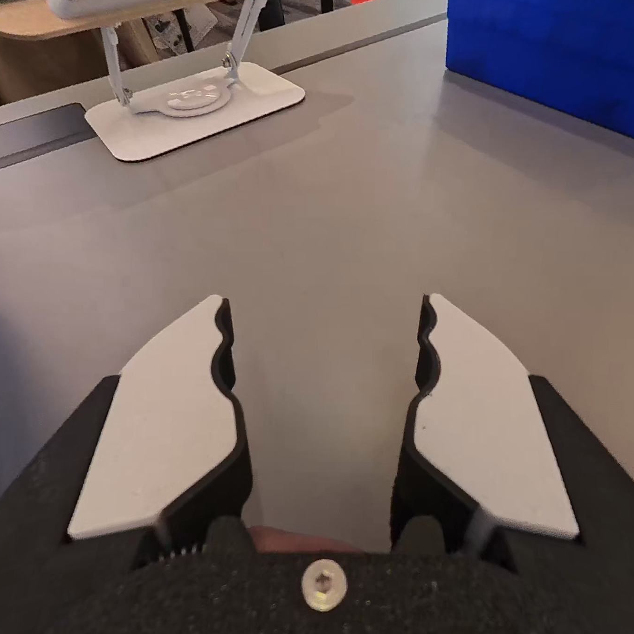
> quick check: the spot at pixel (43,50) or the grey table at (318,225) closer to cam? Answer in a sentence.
Weighing the spot at pixel (43,50) against the grey table at (318,225) for camera distance, the nearer is the grey table at (318,225).
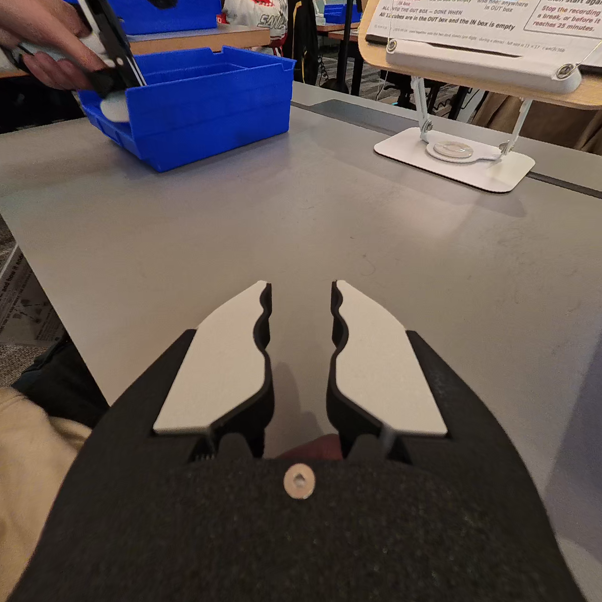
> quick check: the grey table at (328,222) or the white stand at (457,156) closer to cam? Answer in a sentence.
Weighing the grey table at (328,222) against the white stand at (457,156) for camera distance, the nearer is the grey table.
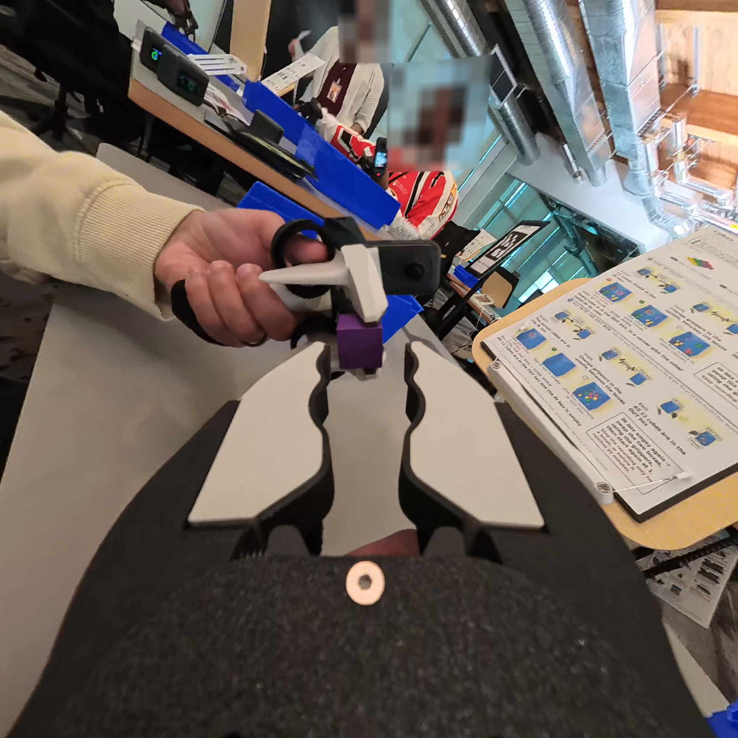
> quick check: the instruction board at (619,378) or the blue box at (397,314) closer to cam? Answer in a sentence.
Weighing the instruction board at (619,378) against the blue box at (397,314) for camera distance, the nearer is the instruction board.
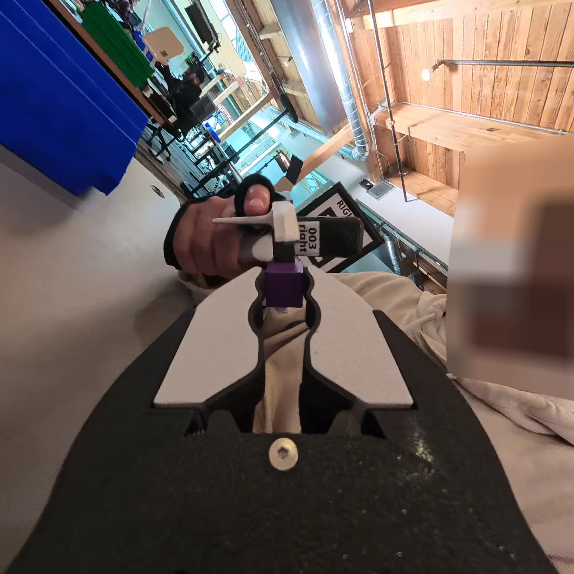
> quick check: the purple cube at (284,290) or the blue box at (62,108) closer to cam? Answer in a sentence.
Weighing the purple cube at (284,290) against the blue box at (62,108) for camera distance, the nearer is the purple cube.
